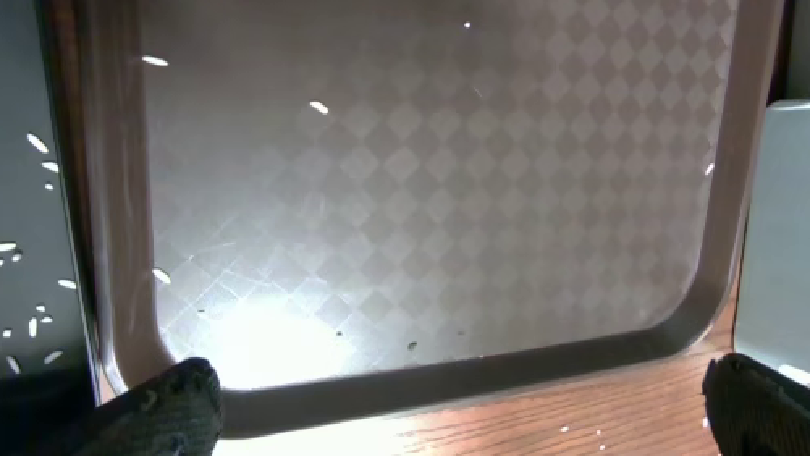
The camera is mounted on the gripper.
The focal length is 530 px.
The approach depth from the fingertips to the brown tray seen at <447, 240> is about 12.9 centimeters.
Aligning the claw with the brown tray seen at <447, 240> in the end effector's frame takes 0.5 centimeters left and 4.6 centimeters down.
